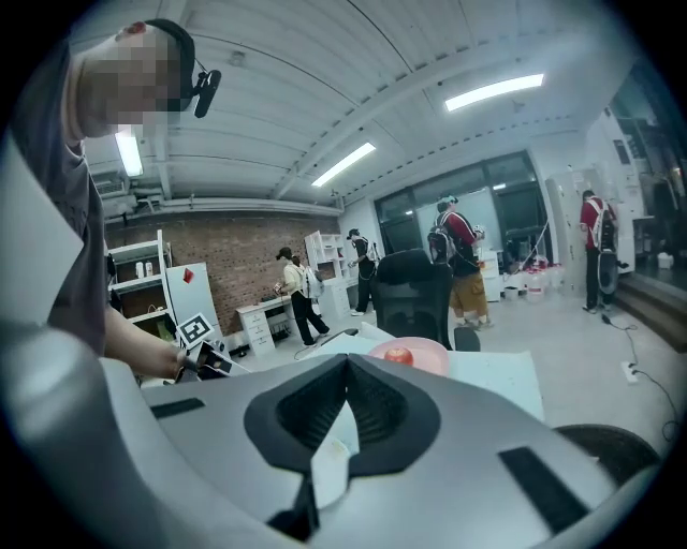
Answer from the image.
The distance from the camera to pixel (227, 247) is 2.47m.
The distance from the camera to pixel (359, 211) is 4.06m.
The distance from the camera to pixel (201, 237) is 2.15m.
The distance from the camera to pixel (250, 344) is 2.22m.
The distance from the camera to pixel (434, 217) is 3.22m.
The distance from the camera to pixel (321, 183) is 2.52m.
